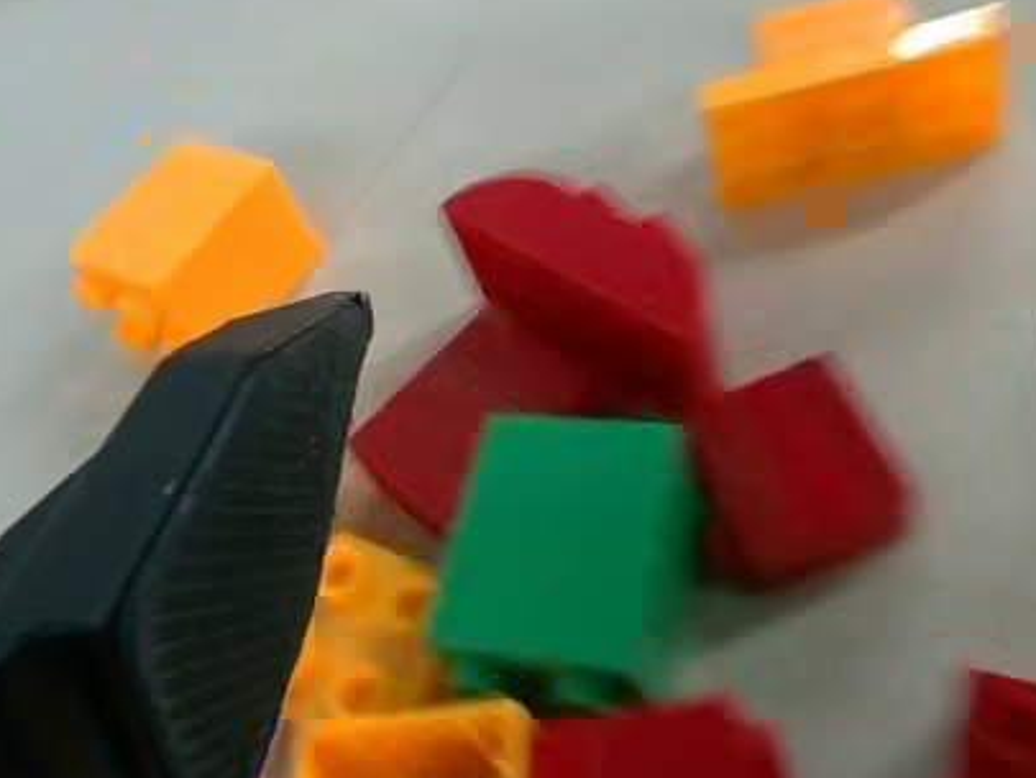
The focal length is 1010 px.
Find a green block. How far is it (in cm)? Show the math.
Position in the image: (569, 551)
Edges: (448, 538), (696, 575)
Size in pixels = √((696 - 448)² + (575 - 538)²) = 251 px
True size ≈ 3.8 cm
Distance from the camera = focal length · true size / size in pixels = 1010 · 3.8 / 251 = 15.3 cm
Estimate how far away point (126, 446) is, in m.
0.07
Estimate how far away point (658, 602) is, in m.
0.14
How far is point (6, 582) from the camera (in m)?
0.06
